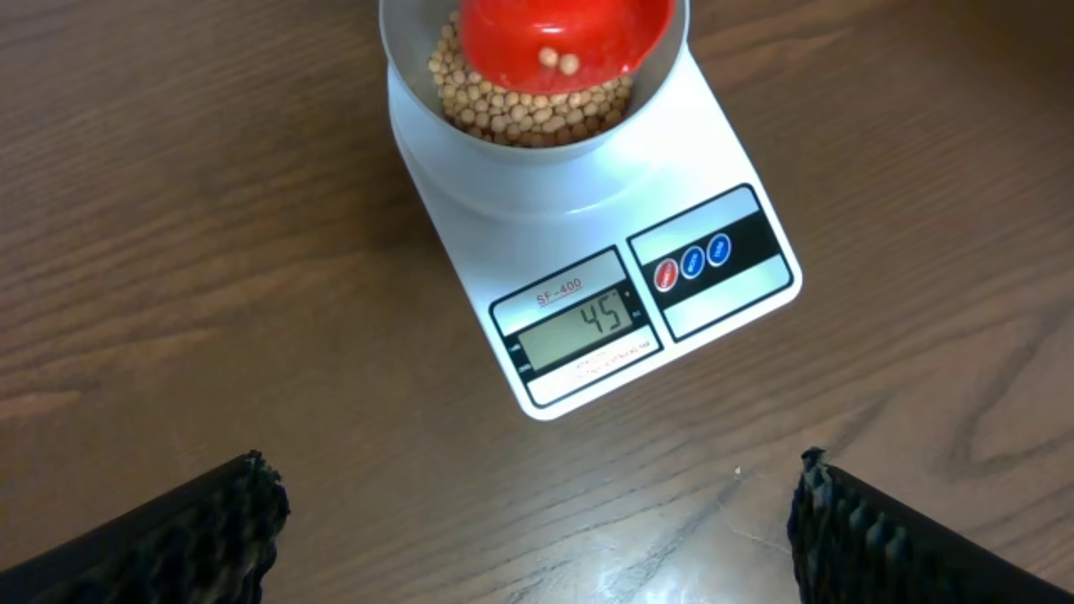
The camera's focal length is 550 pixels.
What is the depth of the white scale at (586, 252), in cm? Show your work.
Actual size ≈ 15.1 cm
Edge pixels: (448, 255), (729, 123)
Size in pixels = √((729 − 448)² + (255 − 123)²) = 310 px
Depth = focal length × actual size / size in pixels = 550 × 15.1 / 310 = 26.8 cm
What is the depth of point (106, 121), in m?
0.287
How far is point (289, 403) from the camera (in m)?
0.268
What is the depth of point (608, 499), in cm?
26.4
